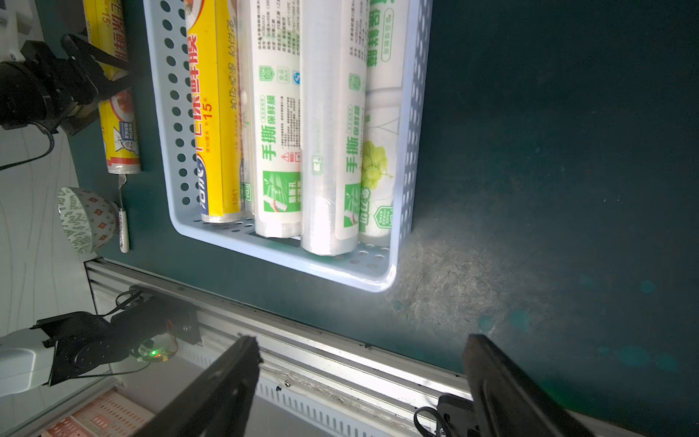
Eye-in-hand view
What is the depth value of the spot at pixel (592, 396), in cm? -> 20.5 cm
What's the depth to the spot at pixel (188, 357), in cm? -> 46.4 cm
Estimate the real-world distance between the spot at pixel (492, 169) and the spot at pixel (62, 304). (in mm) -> 899 mm
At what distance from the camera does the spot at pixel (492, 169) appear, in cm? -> 20.7 cm
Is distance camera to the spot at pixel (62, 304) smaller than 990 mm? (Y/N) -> Y
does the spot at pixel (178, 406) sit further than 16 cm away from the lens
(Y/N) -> N
